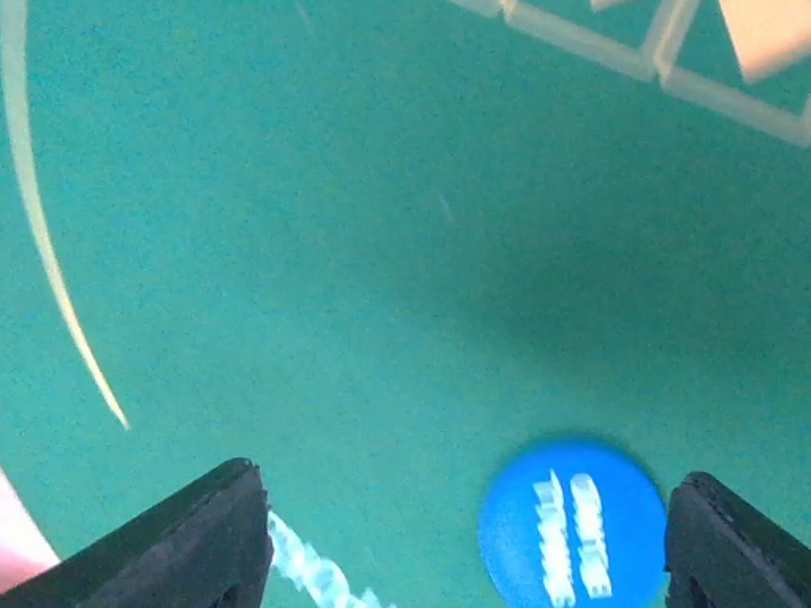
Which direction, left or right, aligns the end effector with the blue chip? Right.
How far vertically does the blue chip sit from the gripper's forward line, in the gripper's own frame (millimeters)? Down: 53 millimetres.
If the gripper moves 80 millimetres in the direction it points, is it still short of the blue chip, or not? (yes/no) No.
